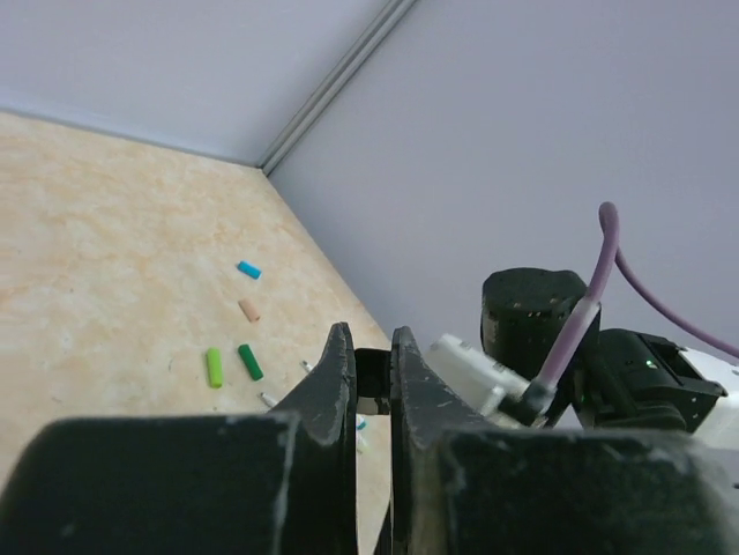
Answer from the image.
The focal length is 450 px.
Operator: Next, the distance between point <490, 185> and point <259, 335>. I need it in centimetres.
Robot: 44.7 centimetres
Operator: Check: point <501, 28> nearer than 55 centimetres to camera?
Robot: No
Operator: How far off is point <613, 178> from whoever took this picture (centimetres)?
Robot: 67.1 centimetres
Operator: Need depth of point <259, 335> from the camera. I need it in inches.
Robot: 21.5 inches
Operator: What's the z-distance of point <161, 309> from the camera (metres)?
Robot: 0.461 metres
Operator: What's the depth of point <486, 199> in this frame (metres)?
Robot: 0.751 metres
